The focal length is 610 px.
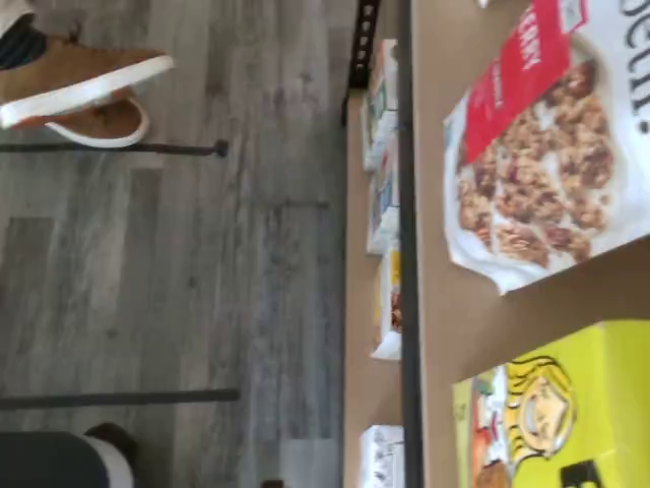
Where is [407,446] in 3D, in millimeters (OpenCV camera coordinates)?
(44, 114, 367)

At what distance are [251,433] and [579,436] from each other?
2.847 ft

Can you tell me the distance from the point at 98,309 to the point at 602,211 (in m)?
0.972

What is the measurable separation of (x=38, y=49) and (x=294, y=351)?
668 mm

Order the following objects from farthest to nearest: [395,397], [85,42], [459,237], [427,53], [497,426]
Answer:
1. [85,42]
2. [395,397]
3. [427,53]
4. [459,237]
5. [497,426]

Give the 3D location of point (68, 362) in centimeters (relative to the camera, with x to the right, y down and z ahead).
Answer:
(-44.3, 17.9, 103.1)

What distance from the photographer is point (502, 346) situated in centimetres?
34.0

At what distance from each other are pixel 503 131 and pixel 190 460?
849 millimetres

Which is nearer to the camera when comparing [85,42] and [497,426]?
[497,426]

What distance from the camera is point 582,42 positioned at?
0.811 feet

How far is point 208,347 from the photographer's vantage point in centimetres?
104.9

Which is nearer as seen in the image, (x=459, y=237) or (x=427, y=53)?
(x=459, y=237)

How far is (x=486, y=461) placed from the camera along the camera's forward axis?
270 millimetres

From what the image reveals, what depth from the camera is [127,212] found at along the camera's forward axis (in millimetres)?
1129

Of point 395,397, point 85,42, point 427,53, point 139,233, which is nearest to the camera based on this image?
point 427,53

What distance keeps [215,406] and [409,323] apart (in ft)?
2.330

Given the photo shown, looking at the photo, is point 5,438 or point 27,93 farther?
point 27,93

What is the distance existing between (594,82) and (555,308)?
14.9cm

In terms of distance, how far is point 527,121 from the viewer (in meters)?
0.275

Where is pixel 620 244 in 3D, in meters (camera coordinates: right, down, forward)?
(0.115, -0.004, 0.249)

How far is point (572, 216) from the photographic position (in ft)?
0.857

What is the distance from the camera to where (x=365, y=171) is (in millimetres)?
1085

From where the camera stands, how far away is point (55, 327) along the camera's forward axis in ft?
3.446
